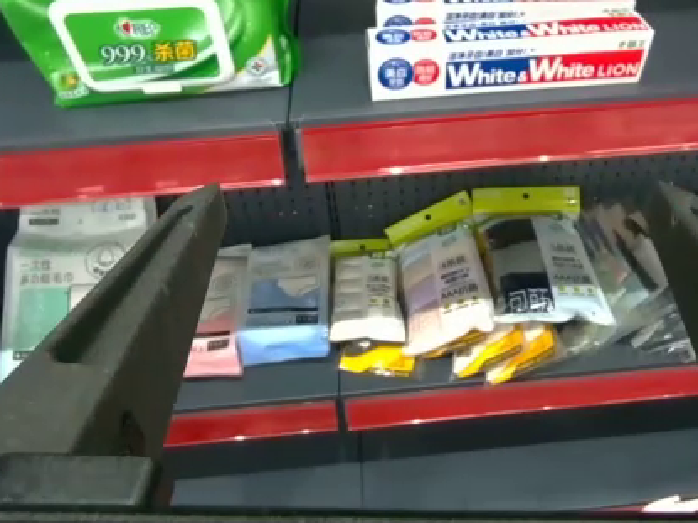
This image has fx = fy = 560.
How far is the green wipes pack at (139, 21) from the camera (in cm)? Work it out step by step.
True size ≈ 19.1 cm
Endpoints: (12, 30), (286, 11)
Size in the image = √((286 − 12)² + (30 − 11)²) = 275 px
Depth = focal length × true size / size in the image = 560 × 19.1 / 275 = 38.9 cm
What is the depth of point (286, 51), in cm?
43.7
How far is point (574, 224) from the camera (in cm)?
80.4
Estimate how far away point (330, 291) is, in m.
0.793
